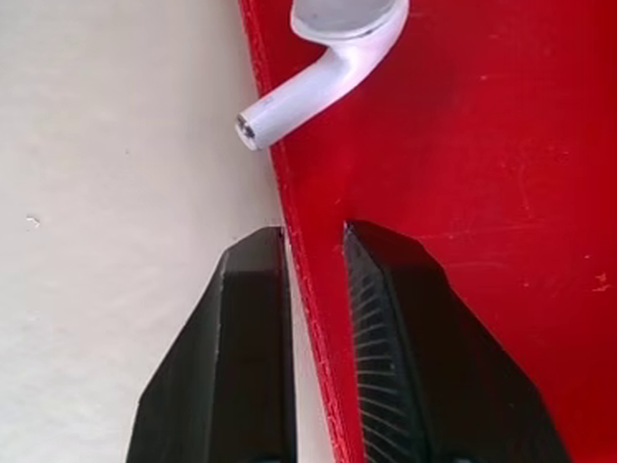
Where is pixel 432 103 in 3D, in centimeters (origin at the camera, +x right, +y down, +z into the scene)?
(2.3, -2.4, 12.0)

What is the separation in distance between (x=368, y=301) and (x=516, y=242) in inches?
2.20

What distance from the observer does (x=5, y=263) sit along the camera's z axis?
119 millimetres

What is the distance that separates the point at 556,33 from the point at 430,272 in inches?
2.70

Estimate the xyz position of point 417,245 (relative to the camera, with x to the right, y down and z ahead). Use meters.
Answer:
(0.014, 0.002, 0.087)

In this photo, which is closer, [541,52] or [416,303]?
[416,303]

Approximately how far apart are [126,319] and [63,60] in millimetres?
50

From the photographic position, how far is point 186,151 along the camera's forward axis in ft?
0.398

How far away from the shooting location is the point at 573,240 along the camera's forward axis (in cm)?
13.1

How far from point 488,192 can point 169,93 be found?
63 mm

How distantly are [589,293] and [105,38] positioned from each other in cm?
10.6

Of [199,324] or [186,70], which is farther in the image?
[186,70]

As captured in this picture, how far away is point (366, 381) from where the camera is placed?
0.272ft

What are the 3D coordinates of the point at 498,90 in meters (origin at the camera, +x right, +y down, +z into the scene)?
(0.036, -0.027, 0.123)

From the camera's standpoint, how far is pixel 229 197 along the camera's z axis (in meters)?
0.124

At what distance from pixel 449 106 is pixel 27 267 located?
84 mm

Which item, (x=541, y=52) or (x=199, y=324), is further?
(x=541, y=52)

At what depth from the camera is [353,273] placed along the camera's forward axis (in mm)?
94

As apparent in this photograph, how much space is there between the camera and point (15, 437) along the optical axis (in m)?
0.122

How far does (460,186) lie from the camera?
4.91 inches

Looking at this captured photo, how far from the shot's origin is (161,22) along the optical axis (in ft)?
0.386
